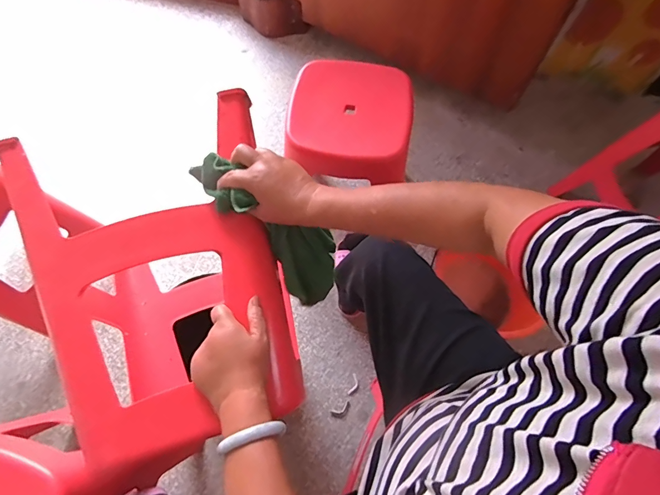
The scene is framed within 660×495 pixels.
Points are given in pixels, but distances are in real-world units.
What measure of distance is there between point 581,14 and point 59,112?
1.947 metres

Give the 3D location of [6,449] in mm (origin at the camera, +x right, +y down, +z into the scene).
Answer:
(-531, 331, 629)

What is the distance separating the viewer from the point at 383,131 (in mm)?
910

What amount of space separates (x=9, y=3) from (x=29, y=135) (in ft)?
2.543

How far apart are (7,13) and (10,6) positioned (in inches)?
1.38

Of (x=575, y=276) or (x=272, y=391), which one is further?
(x=272, y=391)

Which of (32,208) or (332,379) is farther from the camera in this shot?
(332,379)

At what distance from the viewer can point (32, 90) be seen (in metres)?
1.553

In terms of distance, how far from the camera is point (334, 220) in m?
0.480

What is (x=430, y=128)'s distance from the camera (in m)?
1.383

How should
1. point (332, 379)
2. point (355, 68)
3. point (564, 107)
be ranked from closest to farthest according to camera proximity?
point (355, 68)
point (332, 379)
point (564, 107)

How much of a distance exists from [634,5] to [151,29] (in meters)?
1.848

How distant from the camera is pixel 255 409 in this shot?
1.398ft

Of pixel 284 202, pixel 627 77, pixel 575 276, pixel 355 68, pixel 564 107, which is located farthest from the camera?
pixel 564 107

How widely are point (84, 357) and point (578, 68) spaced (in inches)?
72.07

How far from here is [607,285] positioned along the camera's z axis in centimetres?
24.9

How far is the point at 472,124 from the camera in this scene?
1.421m

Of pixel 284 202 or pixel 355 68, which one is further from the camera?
pixel 355 68

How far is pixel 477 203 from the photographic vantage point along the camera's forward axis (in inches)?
15.50

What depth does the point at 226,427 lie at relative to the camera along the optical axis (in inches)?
16.75

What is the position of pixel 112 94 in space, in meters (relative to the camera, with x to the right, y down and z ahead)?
(-0.913, -0.644, 1.610)

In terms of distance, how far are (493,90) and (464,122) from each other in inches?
19.19

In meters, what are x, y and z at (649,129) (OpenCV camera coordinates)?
(0.744, -0.274, 0.892)
